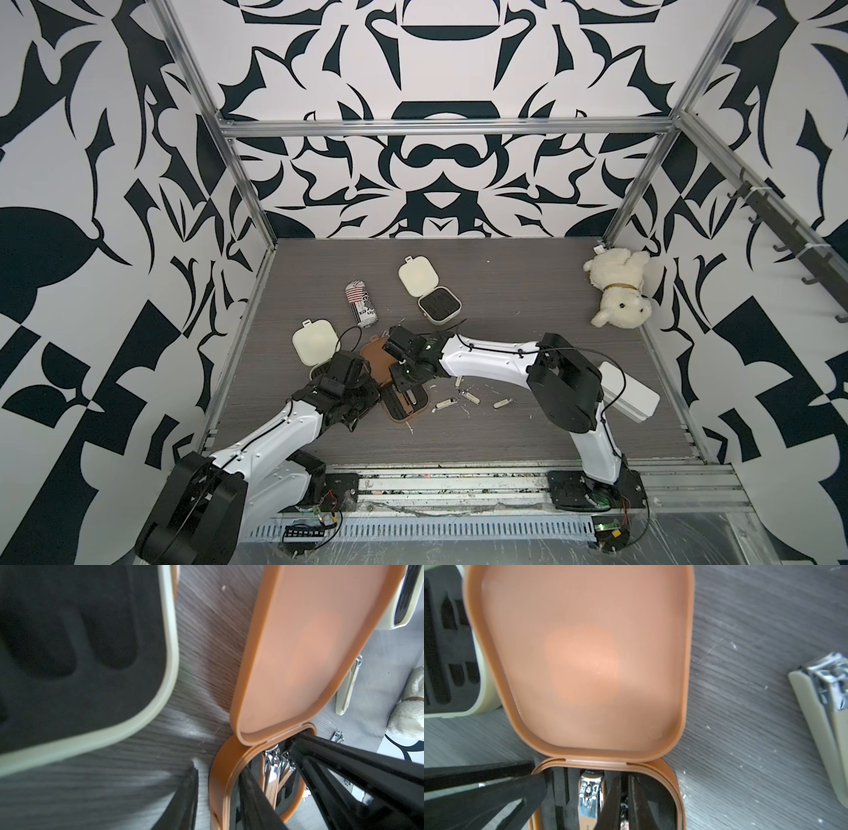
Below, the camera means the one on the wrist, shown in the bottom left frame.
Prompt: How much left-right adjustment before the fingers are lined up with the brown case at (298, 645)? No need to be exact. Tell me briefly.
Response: 4 centimetres right, more or less.

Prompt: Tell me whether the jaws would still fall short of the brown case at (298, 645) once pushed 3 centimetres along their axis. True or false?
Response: False

